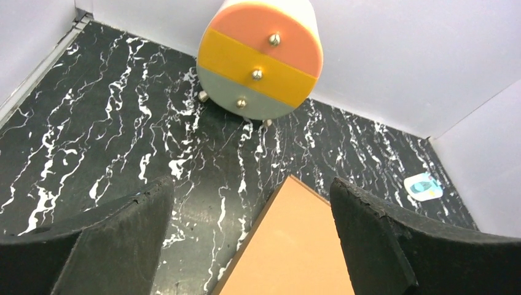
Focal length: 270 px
Operator: How far should I advance the hand so its fingertips are level with the cardboard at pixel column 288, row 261?
A) 0.020 metres
B) 0.038 metres
Robot: B
Operator: How far left/right must the TCP travel to sit in line with the cardboard?
A) 0.049 metres left
B) 0.049 metres right
Robot: B
